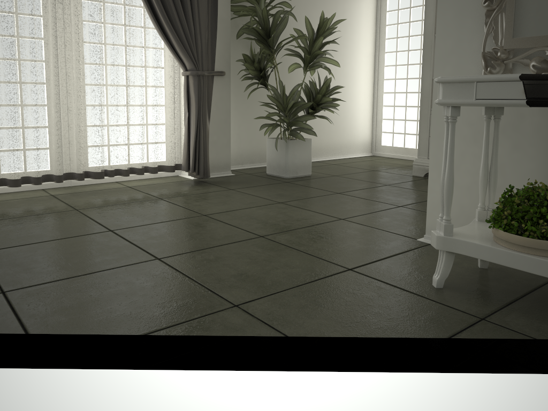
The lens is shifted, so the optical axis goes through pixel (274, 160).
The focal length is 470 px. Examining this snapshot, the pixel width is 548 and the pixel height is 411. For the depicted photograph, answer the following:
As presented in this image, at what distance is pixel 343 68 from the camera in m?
5.80

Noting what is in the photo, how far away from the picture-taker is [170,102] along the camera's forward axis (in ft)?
13.0

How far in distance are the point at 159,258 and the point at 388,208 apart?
1.67 meters

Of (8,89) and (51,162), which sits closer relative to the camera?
(8,89)

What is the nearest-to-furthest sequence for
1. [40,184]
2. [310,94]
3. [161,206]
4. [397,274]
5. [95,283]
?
[95,283] → [397,274] → [161,206] → [40,184] → [310,94]

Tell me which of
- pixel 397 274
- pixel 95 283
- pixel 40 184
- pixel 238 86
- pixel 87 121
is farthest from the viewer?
pixel 238 86

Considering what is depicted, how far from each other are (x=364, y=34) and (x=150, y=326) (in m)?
5.18

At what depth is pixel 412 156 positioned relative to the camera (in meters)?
5.81

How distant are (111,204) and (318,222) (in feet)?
4.74

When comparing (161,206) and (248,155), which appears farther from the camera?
(248,155)

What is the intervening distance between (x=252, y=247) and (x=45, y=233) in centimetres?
113

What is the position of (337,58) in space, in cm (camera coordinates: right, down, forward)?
(77, -124, 571)

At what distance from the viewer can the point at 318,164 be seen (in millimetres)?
5351

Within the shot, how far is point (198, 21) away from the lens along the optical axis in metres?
3.88

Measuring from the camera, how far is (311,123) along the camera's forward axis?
5.55m

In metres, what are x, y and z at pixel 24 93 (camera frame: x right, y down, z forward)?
(-1.76, -0.47, 3.34)

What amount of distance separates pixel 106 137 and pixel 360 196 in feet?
6.69

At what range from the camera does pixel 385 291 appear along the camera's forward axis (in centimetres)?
178

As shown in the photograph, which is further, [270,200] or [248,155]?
[248,155]

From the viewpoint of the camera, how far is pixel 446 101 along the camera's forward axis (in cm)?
172

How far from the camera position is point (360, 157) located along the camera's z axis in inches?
239

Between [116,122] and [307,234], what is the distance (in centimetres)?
201

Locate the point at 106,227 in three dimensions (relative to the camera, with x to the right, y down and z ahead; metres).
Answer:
(-0.94, 0.37, 2.64)
